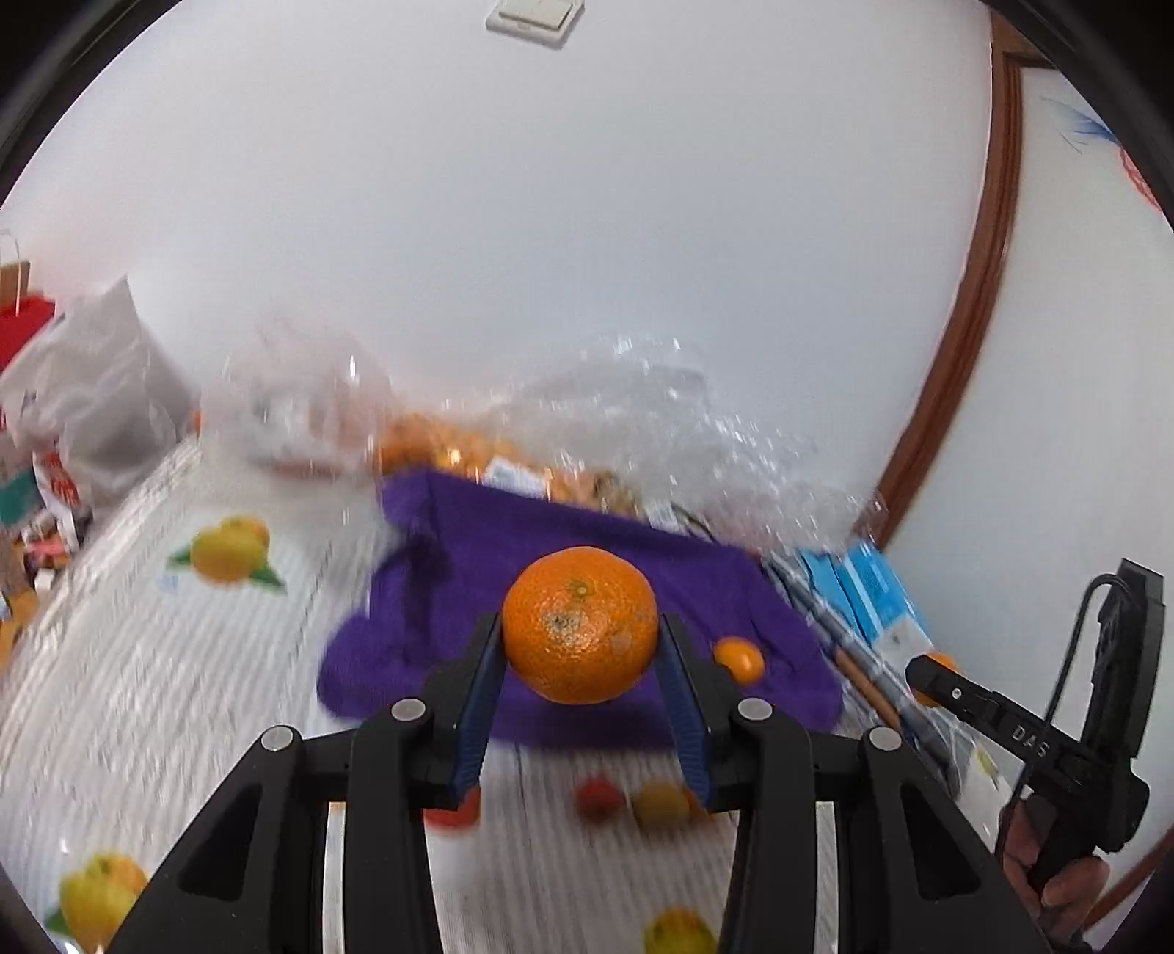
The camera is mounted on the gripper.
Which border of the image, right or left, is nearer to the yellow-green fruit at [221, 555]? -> left
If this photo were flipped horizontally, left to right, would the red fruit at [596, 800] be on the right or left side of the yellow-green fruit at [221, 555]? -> left
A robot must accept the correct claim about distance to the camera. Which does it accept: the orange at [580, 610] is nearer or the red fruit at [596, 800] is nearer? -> the orange is nearer
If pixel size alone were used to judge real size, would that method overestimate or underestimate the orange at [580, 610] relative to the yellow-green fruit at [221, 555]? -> overestimate
